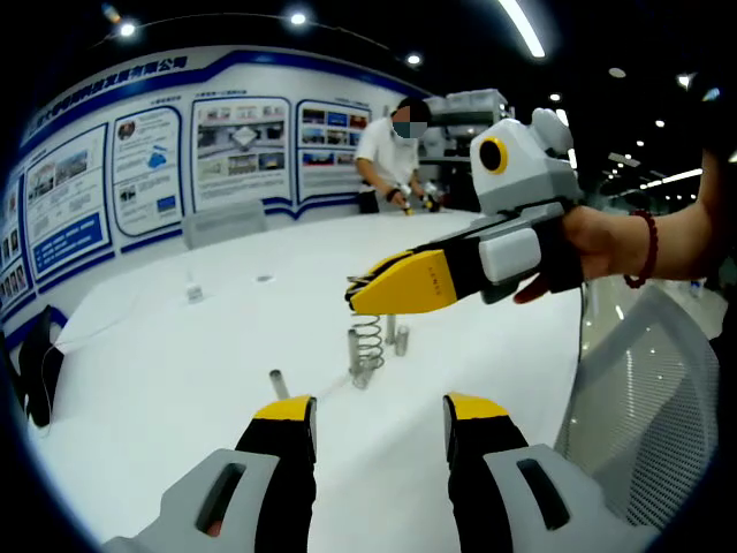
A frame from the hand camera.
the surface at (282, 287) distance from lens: 0.49 m
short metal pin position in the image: (279, 384)
